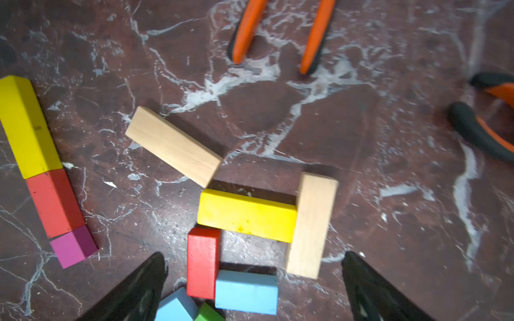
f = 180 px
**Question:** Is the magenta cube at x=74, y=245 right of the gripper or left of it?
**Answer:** Left

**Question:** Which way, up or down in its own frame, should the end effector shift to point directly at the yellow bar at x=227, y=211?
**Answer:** Down

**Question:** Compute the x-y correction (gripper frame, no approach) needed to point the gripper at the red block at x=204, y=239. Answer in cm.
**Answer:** Left 4.8 cm; down 5.5 cm

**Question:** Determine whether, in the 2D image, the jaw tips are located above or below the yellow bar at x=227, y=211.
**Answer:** Below

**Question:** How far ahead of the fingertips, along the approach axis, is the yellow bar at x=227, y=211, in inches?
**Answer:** 2.7 in

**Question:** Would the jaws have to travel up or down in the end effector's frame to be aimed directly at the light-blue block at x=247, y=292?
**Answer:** Down

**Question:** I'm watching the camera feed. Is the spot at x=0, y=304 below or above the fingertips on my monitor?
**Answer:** Below

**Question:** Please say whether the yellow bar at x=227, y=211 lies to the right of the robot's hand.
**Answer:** No

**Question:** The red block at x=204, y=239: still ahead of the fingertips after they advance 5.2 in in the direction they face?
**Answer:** No

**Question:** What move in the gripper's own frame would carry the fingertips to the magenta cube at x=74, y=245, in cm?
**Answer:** Left 18.3 cm; down 6.9 cm; forward 6.2 cm

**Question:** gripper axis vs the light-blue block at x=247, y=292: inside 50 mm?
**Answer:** No

